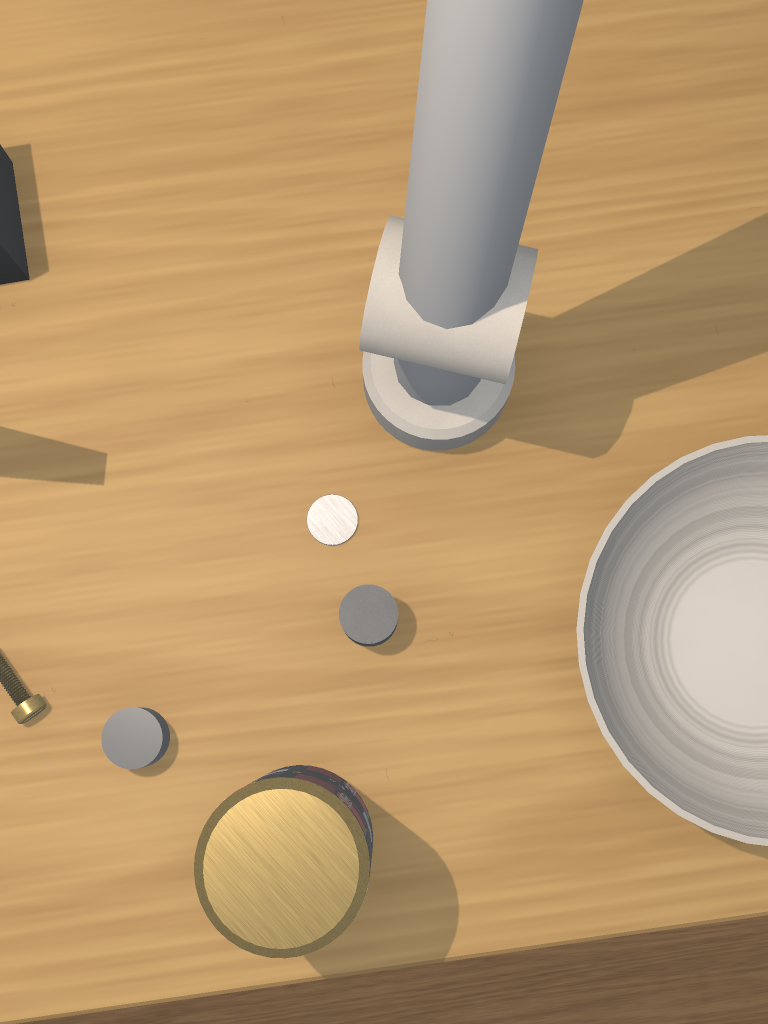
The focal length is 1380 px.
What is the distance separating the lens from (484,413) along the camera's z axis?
624 mm

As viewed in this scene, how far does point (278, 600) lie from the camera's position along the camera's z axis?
647mm

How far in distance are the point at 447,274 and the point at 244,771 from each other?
10.78 inches

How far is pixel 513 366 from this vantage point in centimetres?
63.0

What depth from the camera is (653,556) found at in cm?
63.4

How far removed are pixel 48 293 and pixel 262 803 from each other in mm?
290

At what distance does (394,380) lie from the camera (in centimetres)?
62.6

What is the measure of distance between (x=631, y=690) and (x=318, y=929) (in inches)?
7.59

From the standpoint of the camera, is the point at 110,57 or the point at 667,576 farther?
the point at 110,57

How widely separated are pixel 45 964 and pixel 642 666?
0.996 feet

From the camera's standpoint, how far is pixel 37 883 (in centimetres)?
62.9

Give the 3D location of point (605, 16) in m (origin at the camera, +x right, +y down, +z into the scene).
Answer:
(0.111, -0.248, 0.688)

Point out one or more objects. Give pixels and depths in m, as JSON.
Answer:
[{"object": "coin", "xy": [332, 519], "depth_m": 0.651}, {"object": "can", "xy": [285, 862], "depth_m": 0.511}]

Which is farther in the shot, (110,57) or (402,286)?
(110,57)

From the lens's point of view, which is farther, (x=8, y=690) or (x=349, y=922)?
(x=8, y=690)

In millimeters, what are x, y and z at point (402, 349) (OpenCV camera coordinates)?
(7, -62, 522)

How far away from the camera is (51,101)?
2.239ft

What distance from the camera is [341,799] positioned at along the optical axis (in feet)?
1.715
